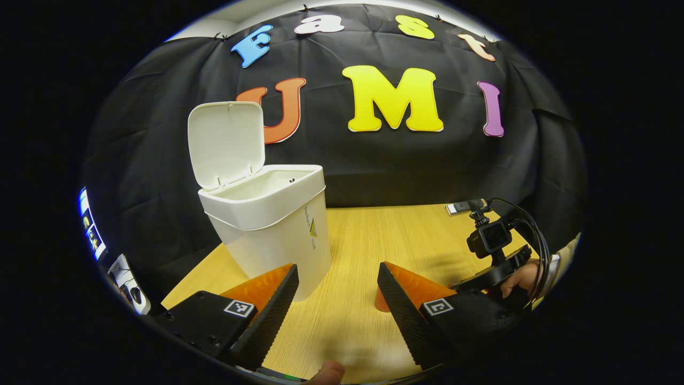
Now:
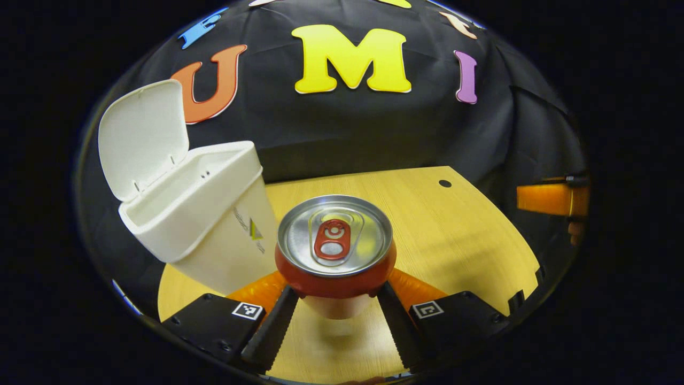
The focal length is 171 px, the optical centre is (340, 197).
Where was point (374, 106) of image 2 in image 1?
[412, 143]
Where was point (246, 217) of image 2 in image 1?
[310, 217]
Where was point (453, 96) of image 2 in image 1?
[481, 131]
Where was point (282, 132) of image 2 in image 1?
[336, 163]
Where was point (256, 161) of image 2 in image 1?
[322, 179]
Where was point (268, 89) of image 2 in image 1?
[327, 125]
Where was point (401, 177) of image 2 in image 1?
[435, 209]
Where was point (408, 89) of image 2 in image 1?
[441, 127]
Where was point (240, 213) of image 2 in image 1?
[308, 212]
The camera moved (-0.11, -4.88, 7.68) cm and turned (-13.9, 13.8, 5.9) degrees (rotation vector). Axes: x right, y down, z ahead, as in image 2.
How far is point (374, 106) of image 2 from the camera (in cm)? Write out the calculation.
Same point in image 1: (412, 143)
Lens distortion: too large to triangulate
Depth ≈ 41.9 cm
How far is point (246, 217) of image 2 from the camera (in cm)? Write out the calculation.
Same point in image 1: (310, 217)
Lens distortion: too large to triangulate
Depth ≈ 18.9 cm
